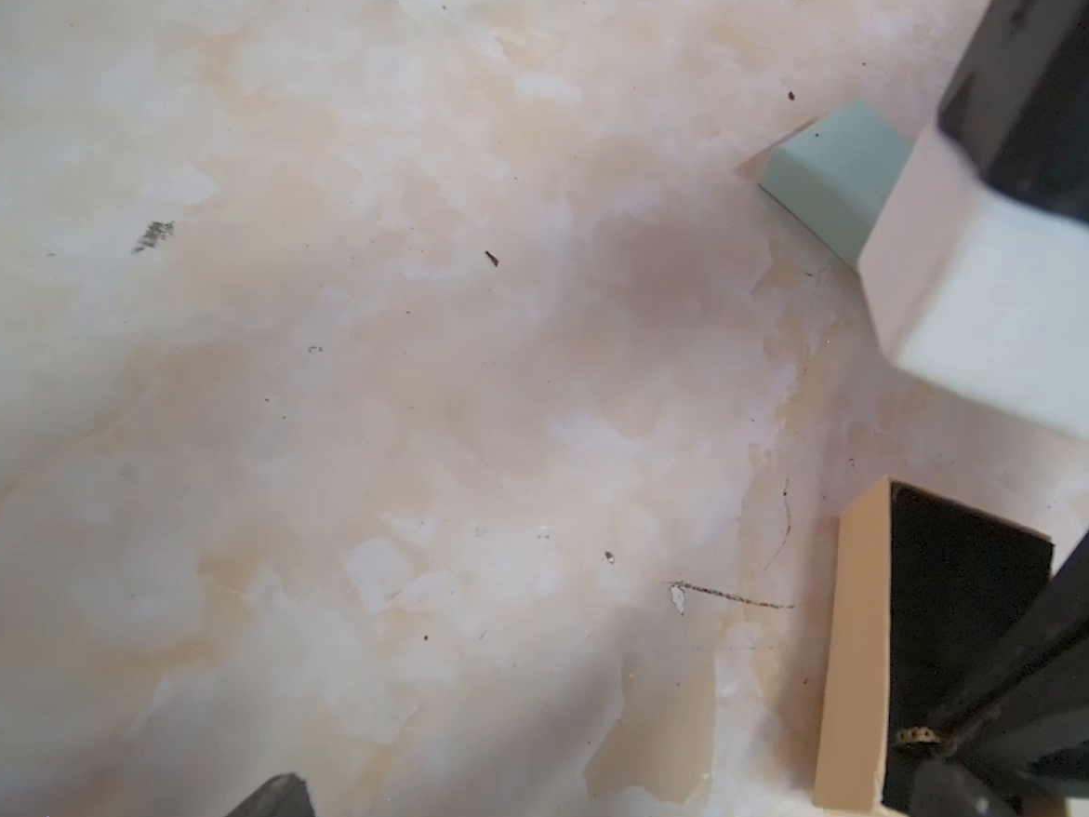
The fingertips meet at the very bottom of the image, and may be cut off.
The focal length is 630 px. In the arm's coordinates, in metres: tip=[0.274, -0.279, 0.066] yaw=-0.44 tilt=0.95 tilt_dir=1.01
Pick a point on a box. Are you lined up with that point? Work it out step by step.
Box: pixel (944, 571)
Where the gripper would land if it went straight down: (566, 804)
Error right in the image ≈ 0.093 m
Error up in the image ≈ 0.049 m
Image right, in the arm's axes = (cos(yaw), sin(yaw)) = (cos(-0.44), sin(-0.44)) = (0.905, -0.426)
Image up, in the arm's axes = (-sin(yaw), cos(yaw)) = (0.426, 0.905)
Move = error right * image right + error up * image up = 0.093 * (0.905, -0.426) + 0.049 * (0.426, 0.905) = (0.105, 0.005) m
New position = tip + move = (0.274, -0.279) + (0.105, 0.005) = (0.379, -0.274) m
Distance to move = sqrt(0.105^2 + 0.005^2) = 0.105 m
Lined up (within 0.02 m)? 0.105 >= 0.02, so no
